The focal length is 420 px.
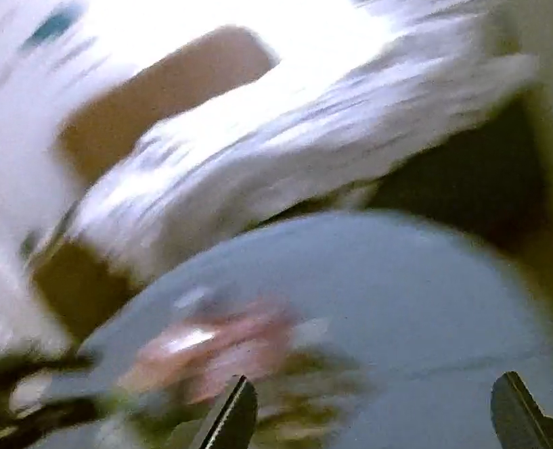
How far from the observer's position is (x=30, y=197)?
2.21 metres

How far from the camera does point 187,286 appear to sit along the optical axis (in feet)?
1.43

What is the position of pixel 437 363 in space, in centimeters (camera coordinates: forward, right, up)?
(18.7, 7.8, -6.8)

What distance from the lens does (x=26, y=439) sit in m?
0.19

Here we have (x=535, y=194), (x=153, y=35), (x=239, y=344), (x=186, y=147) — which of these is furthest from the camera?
(x=153, y=35)

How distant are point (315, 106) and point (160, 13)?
169.0cm

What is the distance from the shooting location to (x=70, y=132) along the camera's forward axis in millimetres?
2234

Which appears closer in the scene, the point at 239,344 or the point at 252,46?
the point at 239,344

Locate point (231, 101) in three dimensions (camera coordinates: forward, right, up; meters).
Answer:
(2.362, -0.278, 0.713)

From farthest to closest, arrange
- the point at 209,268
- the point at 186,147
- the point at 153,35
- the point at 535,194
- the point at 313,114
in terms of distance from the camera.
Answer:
1. the point at 153,35
2. the point at 186,147
3. the point at 313,114
4. the point at 535,194
5. the point at 209,268

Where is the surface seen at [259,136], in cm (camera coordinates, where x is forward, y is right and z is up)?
(153.4, -7.0, 32.3)

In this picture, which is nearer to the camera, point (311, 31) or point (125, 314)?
point (125, 314)

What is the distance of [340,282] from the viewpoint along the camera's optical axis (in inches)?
11.45

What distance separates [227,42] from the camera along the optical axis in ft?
8.72

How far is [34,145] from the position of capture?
2.20 m

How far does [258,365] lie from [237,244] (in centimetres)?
21.2

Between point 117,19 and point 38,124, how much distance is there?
2.653ft

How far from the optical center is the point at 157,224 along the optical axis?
0.76 metres

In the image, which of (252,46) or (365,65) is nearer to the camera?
(365,65)

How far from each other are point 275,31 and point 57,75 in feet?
4.74

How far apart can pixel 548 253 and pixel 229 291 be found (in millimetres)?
837

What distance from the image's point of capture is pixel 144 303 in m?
0.46

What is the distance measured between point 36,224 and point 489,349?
2587mm
